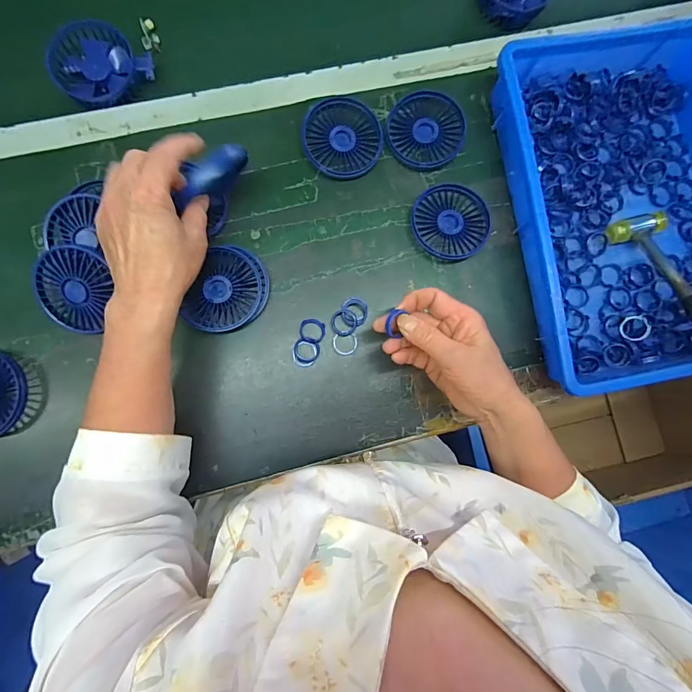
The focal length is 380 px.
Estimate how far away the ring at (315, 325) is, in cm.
41.3
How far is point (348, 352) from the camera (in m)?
0.417
